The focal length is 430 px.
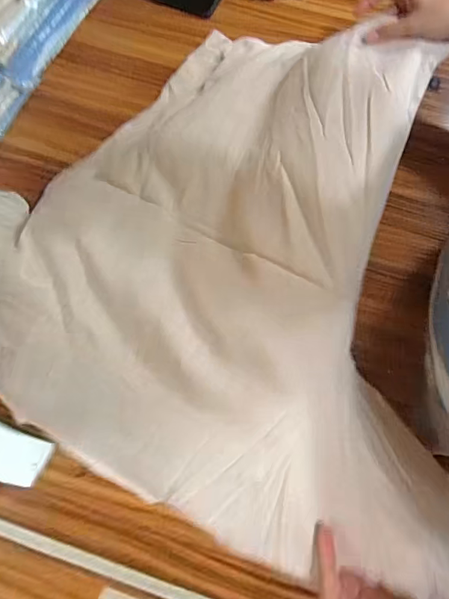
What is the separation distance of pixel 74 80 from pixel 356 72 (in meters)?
0.442

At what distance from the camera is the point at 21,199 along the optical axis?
0.634 meters

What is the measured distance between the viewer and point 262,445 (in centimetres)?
48.0

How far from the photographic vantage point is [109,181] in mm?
598

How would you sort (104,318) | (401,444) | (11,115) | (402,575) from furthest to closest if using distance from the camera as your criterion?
1. (11,115)
2. (104,318)
3. (401,444)
4. (402,575)

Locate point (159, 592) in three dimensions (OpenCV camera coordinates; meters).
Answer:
(-0.049, 0.284, 0.601)

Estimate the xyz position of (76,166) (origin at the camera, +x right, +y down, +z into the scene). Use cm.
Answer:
(-19.4, -19.1, 61.3)

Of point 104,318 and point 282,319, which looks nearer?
point 282,319

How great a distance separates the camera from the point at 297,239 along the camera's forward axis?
48.2 cm

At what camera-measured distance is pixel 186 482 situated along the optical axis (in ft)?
1.697

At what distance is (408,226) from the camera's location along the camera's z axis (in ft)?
1.814

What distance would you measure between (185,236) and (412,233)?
0.996 ft

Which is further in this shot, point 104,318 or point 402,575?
point 104,318

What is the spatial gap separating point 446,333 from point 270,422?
0.651 ft

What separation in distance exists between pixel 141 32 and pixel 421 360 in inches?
25.53

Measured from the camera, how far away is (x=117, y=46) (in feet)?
2.133

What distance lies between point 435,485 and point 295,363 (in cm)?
18.9

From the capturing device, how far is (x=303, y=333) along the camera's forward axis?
1.570ft

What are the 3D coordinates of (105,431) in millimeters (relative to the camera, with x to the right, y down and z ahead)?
(-111, 119, 557)

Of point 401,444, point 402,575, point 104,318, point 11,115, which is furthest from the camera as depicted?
point 11,115

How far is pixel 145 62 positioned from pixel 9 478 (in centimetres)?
55.3

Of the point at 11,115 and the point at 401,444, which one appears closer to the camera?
the point at 401,444

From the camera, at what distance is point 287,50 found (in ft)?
1.877
